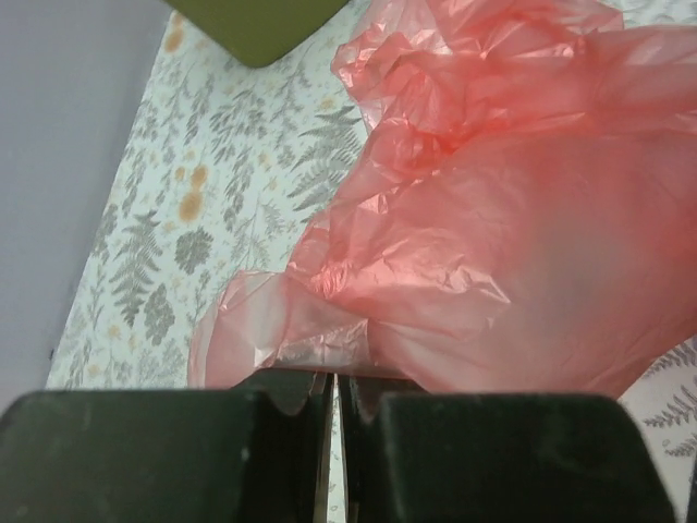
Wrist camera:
Query: how far is the spot at 249,112 from the spot at 54,316 in real life
Result: About 40.2 centimetres.
Query: Range to the spot at 471,496?
Result: About 2.9 centimetres.
Query: How distant is the spot at 307,199 from the spot at 471,496?
Result: About 43.4 centimetres.
Query: quick q: the spot at 107,120 farther from cam than the spot at 249,112?
Result: Yes.
Query: Identify the one closer to the camera: the spot at 307,199 or the spot at 115,153.
Result: The spot at 307,199.
Query: How far does the spot at 301,101 lie from the point of view of this shot?
Result: About 49.1 centimetres.
Query: In this picture, how far from the camera is the spot at 54,316?
Result: About 60.3 centimetres.
Query: Let me check the distance from the spot at 115,153 to the spot at 107,120.
Result: About 4.8 centimetres.
